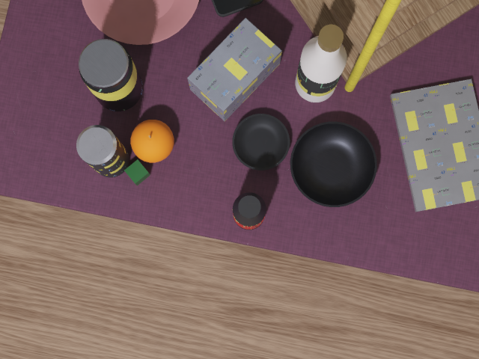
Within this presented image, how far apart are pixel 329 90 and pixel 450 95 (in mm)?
186

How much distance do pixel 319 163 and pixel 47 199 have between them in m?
0.398

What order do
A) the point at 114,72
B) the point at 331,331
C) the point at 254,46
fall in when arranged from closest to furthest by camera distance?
the point at 114,72, the point at 254,46, the point at 331,331

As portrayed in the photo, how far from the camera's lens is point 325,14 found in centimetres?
128.0

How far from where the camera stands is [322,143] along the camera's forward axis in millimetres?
1261

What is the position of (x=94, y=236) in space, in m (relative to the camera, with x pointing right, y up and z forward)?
(-0.348, -0.138, 2.088)

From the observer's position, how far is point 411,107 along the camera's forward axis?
1262 millimetres

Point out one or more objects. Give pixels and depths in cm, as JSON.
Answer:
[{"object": "jar", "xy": [110, 75], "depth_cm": 113.3}, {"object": "cube", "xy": [137, 172], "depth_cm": 123.8}]

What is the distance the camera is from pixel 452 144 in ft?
4.116

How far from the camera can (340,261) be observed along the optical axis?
124.4 centimetres

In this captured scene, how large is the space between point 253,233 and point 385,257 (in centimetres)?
19.3

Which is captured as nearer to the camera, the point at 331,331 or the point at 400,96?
the point at 400,96

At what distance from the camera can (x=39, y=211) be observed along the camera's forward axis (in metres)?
2.097

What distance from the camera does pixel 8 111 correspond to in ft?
4.185

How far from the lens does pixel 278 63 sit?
4.178ft

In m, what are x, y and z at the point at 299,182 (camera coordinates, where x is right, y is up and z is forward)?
(0.085, -0.004, 1.237)

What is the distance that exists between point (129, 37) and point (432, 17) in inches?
17.54

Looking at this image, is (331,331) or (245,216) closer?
(245,216)
